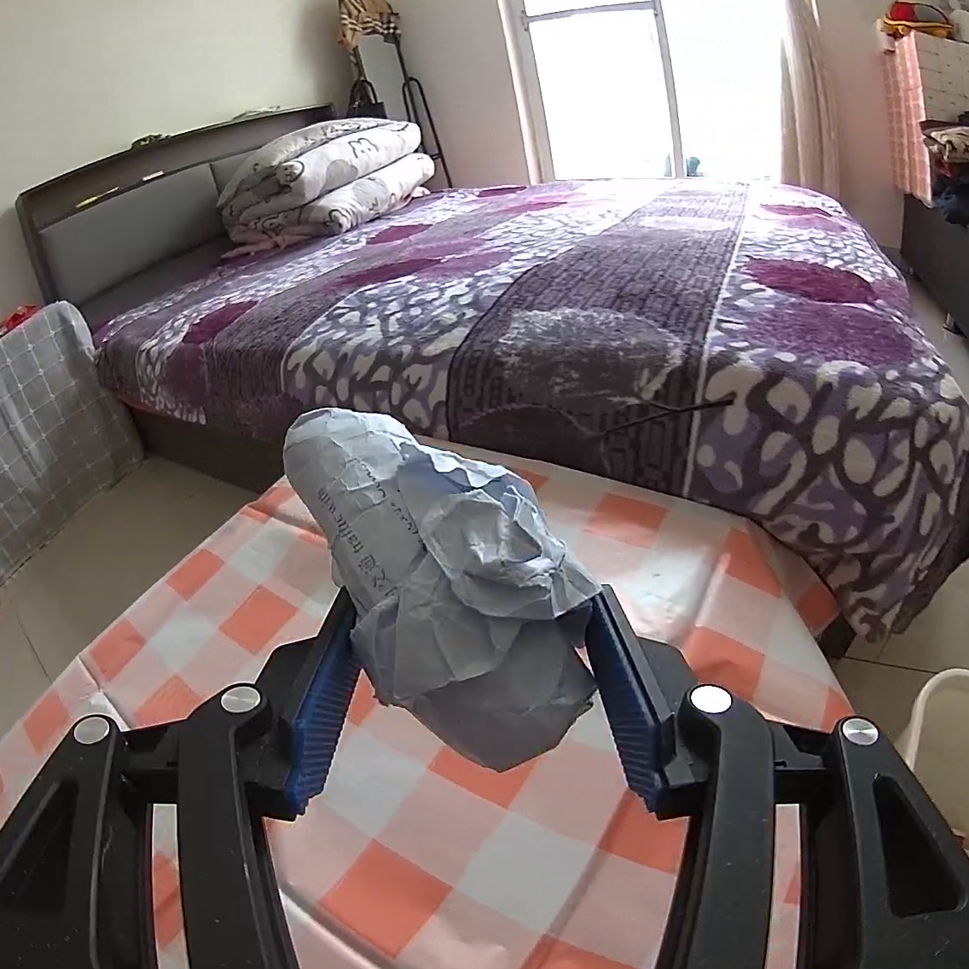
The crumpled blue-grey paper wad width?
~4.5 centimetres

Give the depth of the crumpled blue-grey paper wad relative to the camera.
~9.6 centimetres

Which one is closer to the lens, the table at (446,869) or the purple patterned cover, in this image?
The table

